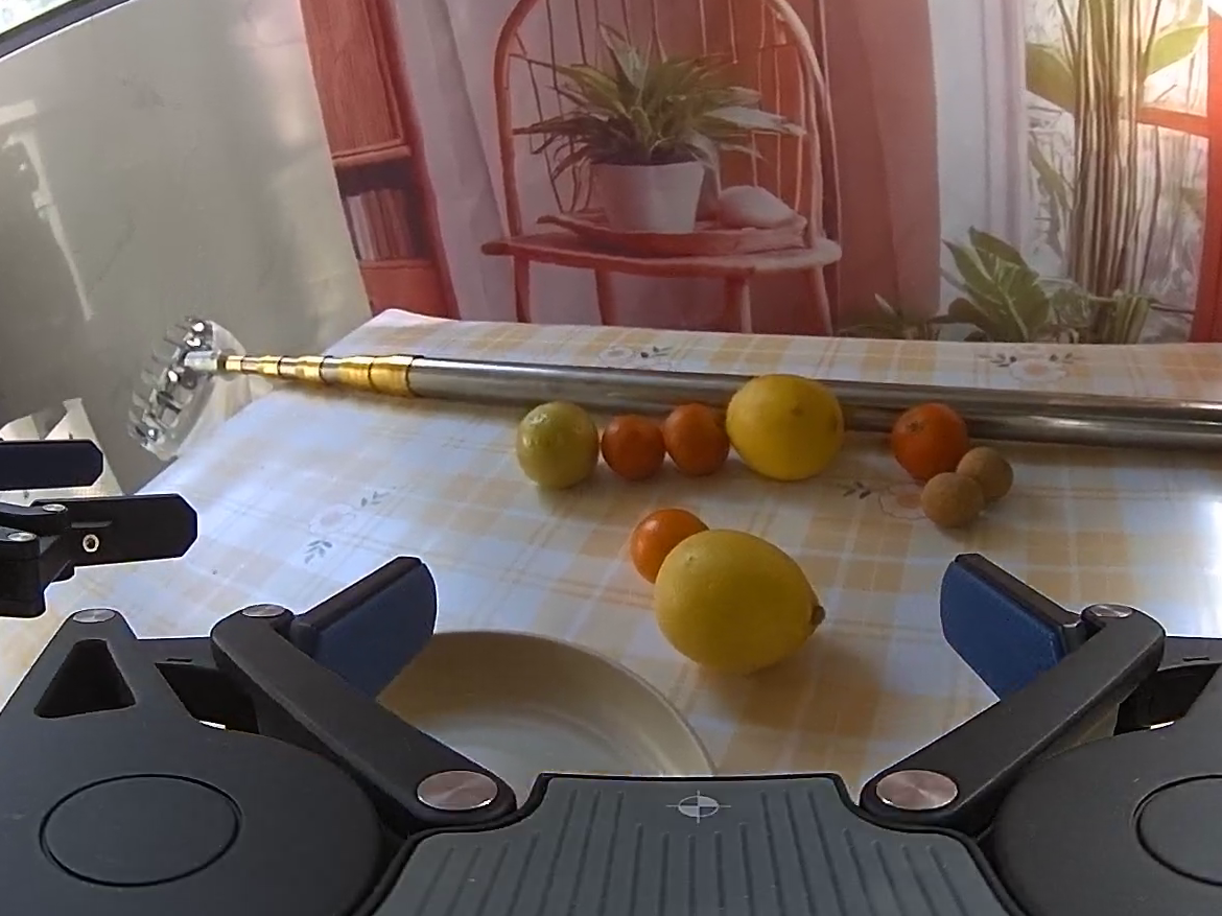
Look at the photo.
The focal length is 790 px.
> If something were placed exactly halfway between the long pole at [1039, 409] and the lemon at [736, 597], would it appear to the right of the long pole at [1039, 409]?
no
> To push the lemon at [736, 597] closer to the long pole at [1039, 409], which way in the camera image should the gripper shove it, left or right?
right
> Which of the long pole at [1039, 409] or the lemon at [736, 597] has the larger y coordinate if y increases upward in the image?
the long pole
